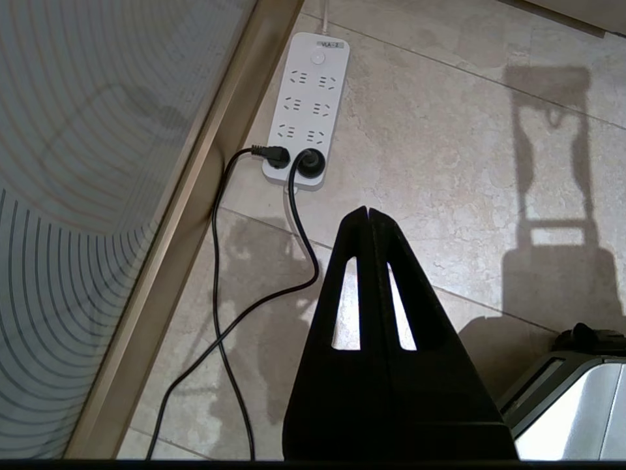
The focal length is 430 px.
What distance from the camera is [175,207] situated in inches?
19.45

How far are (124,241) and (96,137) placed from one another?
12.9 centimetres

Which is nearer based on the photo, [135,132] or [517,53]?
[135,132]

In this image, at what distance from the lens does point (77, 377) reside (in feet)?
1.450

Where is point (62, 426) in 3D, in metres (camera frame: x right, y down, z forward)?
(-0.261, 0.200, 0.447)

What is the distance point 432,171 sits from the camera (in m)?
0.622

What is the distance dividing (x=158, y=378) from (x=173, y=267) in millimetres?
170

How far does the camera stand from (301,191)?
0.624 m

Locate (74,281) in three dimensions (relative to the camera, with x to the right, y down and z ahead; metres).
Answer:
(-0.214, 0.041, 0.385)

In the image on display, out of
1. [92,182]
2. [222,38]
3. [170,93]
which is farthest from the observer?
[222,38]

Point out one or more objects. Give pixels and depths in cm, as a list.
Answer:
- white power strip (308, 111): 60.6 cm

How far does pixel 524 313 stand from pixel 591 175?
0.233m

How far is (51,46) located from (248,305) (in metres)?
0.400

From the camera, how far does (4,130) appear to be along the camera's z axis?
10.42 inches

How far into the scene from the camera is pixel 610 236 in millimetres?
602

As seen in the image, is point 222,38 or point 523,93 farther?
point 523,93

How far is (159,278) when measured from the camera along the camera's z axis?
50.9cm

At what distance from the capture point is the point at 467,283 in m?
0.600
